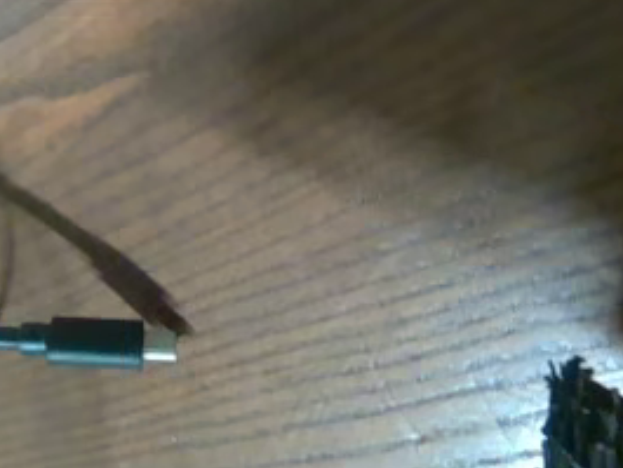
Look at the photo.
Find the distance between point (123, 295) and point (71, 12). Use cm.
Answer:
6.3 cm
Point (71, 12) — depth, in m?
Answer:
0.160 m
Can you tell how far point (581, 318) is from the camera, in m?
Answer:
0.122 m
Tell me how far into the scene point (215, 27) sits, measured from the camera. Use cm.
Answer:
14.4 cm
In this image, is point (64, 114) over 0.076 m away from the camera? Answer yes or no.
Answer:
yes
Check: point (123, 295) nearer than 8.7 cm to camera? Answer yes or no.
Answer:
no
